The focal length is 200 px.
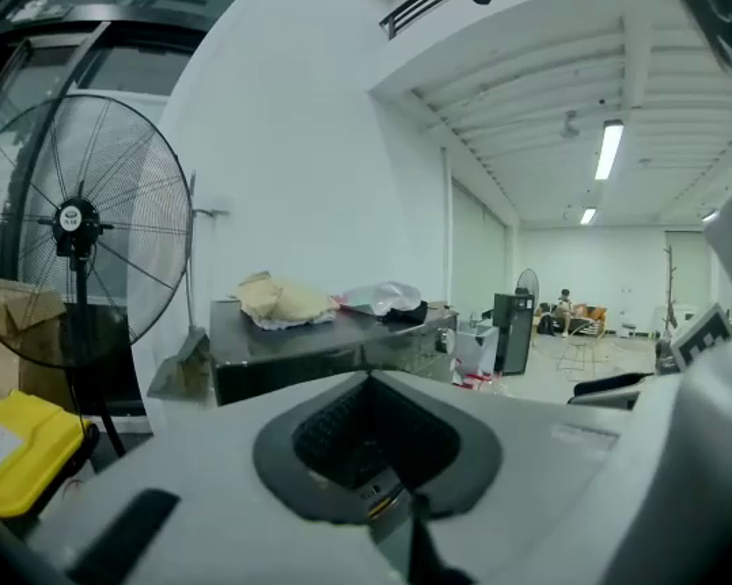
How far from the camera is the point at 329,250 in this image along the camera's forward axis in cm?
111.5

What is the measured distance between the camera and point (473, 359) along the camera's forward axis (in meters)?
1.410

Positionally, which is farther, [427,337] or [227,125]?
[227,125]

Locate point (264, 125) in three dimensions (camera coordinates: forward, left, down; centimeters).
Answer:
(76.4, 50.9, -82.7)

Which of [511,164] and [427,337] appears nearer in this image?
[427,337]

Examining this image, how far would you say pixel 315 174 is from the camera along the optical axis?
996mm

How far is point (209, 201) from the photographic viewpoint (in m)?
0.689

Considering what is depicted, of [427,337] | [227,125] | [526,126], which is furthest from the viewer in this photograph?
[526,126]

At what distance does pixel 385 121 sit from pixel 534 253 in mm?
5042

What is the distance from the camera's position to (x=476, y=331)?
4.786ft

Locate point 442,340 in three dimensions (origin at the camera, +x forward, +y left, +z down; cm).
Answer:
(49.2, -18.9, 12.0)

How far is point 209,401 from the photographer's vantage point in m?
0.552

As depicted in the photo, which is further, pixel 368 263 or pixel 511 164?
pixel 511 164

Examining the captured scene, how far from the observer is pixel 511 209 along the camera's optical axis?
374.6 cm

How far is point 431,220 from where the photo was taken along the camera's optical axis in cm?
176.8

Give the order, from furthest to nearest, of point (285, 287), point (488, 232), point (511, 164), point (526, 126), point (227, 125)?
point (488, 232), point (511, 164), point (526, 126), point (227, 125), point (285, 287)

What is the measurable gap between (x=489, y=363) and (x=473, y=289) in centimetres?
158.3

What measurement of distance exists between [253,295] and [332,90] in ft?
4.728

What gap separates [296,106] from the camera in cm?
84.6

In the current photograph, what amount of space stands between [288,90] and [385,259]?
123.0cm

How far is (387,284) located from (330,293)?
68.4 centimetres

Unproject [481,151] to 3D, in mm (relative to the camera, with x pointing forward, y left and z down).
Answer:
(2051, -1481, -1758)

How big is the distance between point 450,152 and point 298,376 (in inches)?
102.86
